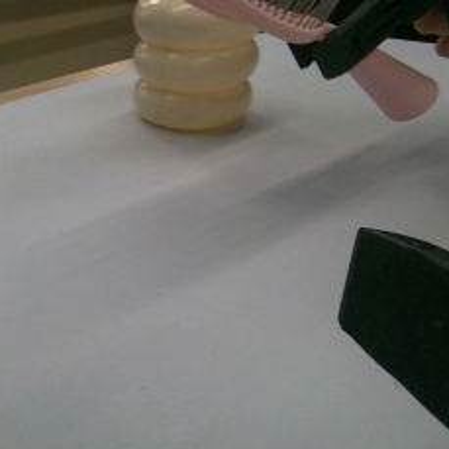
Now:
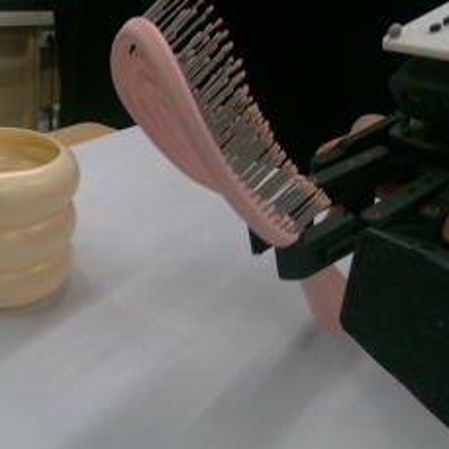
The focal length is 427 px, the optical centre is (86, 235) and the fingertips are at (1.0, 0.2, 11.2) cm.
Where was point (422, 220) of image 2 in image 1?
out of view
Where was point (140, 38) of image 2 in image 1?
out of view
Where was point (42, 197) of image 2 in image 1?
[235, 23]
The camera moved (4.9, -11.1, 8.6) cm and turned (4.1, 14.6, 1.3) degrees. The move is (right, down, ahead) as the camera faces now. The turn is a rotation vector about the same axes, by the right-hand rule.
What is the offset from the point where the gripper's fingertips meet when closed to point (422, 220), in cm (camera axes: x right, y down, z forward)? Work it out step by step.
Same point in image 1: out of view, so can't triangulate
Depth by eye ≈ 19.7 cm
Right of the camera ≈ 15.7 cm
Down from the camera ≈ -0.7 cm
From the fingertips = (right, down, depth) - fingertips = (15.7, -0.7, 19.7) - (1.0, 0.2, 11.2) = (14.7, -0.9, 8.5) cm
Is that point where the fingertips would close? no
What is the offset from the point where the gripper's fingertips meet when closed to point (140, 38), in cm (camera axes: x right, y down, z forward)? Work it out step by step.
Same point in image 1: out of view, so can't triangulate
Depth by eye ≈ 14.7 cm
Right of the camera = (x - centre x) * depth / focal length = (140 - 86) * 14.7 / 427 = 1.9 cm
Down from the camera = (y - centre y) * depth / focal length = (38 - 235) * 14.7 / 427 = -6.8 cm
From the fingertips = (right, down, depth) - fingertips = (1.9, -6.8, 14.7) - (1.0, 0.2, 11.2) = (0.9, -7.0, 3.5) cm
Is that point where the fingertips would close? no
